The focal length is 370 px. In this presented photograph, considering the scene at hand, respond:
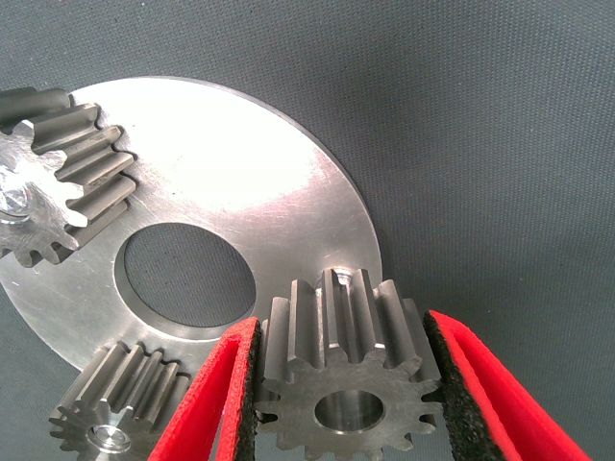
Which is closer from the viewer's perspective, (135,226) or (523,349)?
(135,226)

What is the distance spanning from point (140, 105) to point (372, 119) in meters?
0.066

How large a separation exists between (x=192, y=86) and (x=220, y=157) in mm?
20

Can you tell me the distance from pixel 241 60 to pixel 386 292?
74mm

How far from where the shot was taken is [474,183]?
0.116 metres

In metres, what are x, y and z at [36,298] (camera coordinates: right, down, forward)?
(-0.102, 0.023, 0.136)

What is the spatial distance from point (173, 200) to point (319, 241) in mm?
48

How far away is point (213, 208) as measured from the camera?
117 mm

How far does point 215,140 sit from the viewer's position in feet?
0.350

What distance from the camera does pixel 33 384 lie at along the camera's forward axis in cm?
16.8

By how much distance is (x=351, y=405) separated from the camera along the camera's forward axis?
0.290ft

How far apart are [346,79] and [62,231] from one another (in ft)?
0.276

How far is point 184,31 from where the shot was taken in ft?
0.326

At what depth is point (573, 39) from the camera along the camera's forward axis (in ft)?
0.316

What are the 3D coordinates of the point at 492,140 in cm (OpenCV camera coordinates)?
(5.4, -2.9, 10.9)

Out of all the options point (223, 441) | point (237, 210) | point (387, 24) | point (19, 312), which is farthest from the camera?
point (19, 312)

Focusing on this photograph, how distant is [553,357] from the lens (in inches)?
5.77

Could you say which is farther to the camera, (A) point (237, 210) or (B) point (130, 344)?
(B) point (130, 344)

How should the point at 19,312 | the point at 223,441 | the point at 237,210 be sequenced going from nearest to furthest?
the point at 223,441 → the point at 237,210 → the point at 19,312

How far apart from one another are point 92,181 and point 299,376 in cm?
6.7

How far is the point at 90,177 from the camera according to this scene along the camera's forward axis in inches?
3.55

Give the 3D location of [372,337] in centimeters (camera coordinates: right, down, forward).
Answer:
(1.2, 2.0, 7.4)

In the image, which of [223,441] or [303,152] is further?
[303,152]
